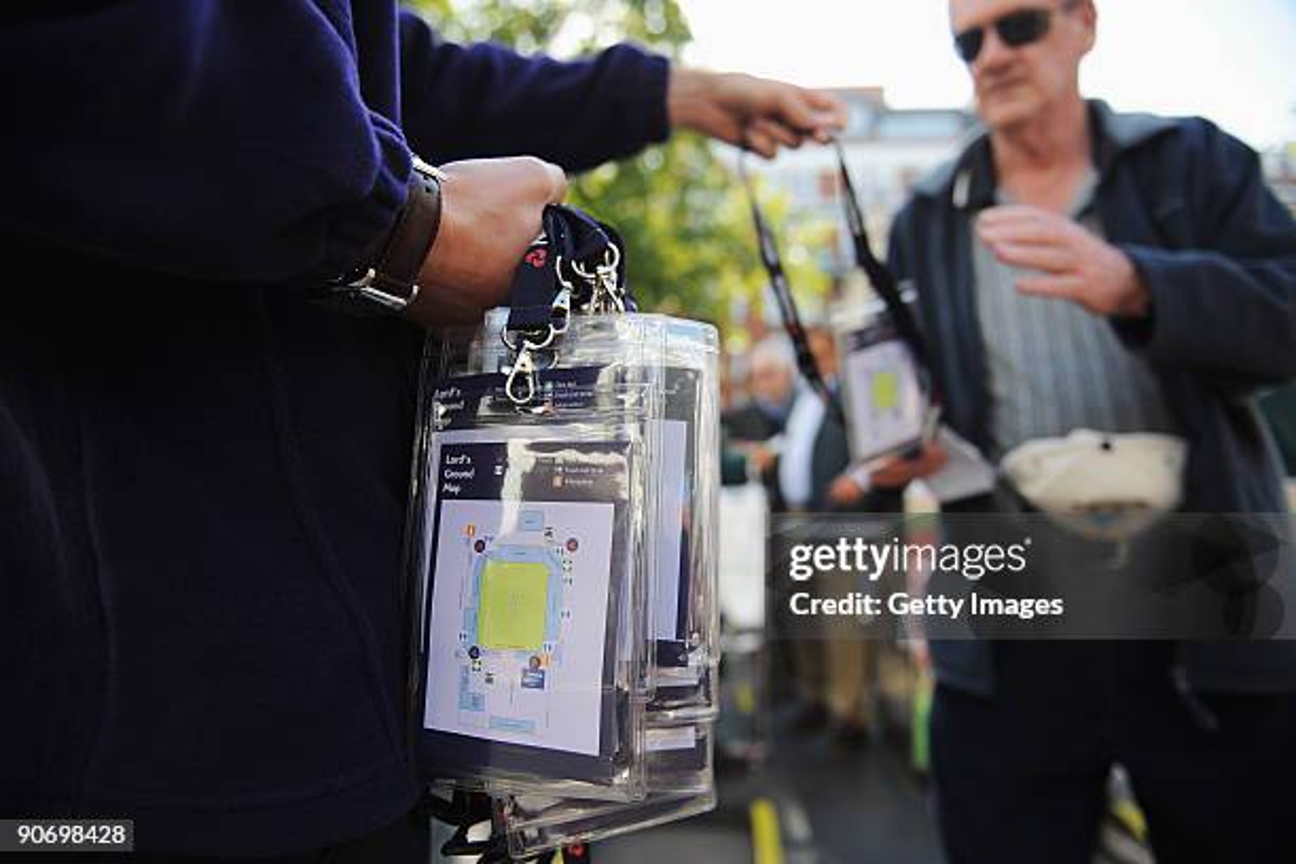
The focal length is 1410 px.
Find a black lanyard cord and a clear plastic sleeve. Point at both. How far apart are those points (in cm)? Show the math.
Black lanyard cord: pixel (877, 267), depth ≈ 117.7 cm
Clear plastic sleeve: pixel (879, 384), depth ≈ 124.3 cm
Gap in the image plane ≈ 9.6 cm
Depth gap = 124.3 − 117.7 = 6.6 cm
Straight-line distance = √(gap in the image plane² + depth gap²) = √(9.6² + 6.6²) = 11.6 cm
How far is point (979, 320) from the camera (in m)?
1.269
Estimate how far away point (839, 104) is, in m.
1.149
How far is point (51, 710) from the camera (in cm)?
70.3
